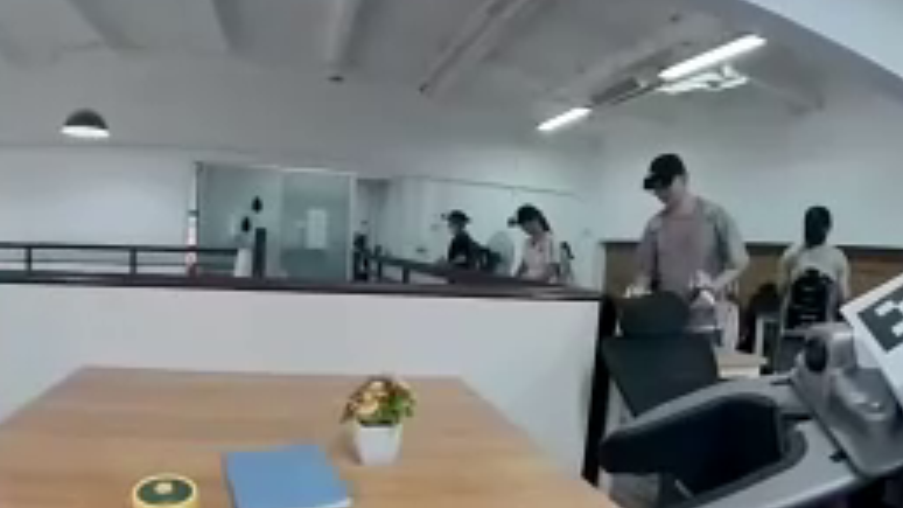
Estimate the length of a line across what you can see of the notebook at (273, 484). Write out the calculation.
Physical size ≈ 15.0 cm
Opposite edges: (232, 492), (335, 473)
Apparent size = √((335 - 232)² + (492 - 473)²) = 105 px
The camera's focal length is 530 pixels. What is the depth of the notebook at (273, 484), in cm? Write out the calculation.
Distance from the camera = focal length × physical size / apparent size = 530 × 15.0 / 105 = 75.7 cm
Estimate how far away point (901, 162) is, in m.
3.622
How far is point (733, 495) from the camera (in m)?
0.191
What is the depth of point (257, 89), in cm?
604.2
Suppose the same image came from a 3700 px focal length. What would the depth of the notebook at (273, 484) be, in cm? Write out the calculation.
Distance from the camera = focal length × physical size / apparent size = 3700 × 15.0 / 105 = 528.6 cm
